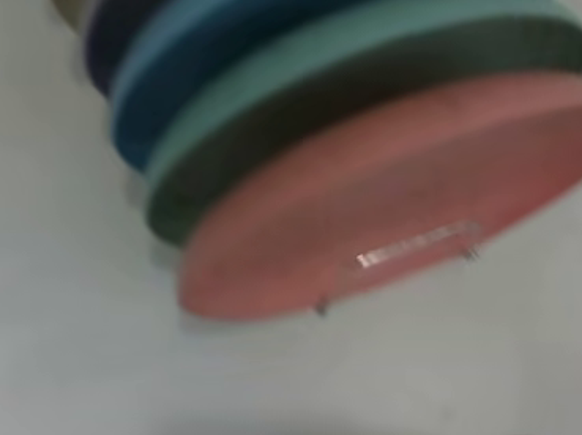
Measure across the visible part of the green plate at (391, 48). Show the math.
Real size: about 16.2 cm
Edges: (148, 175), (554, 1)
Apparent size = sqrt((554 - 148)^2 + (175 - 1)^2) = 442 px
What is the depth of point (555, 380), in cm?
50.4
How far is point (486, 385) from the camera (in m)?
0.50
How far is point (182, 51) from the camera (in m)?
0.34
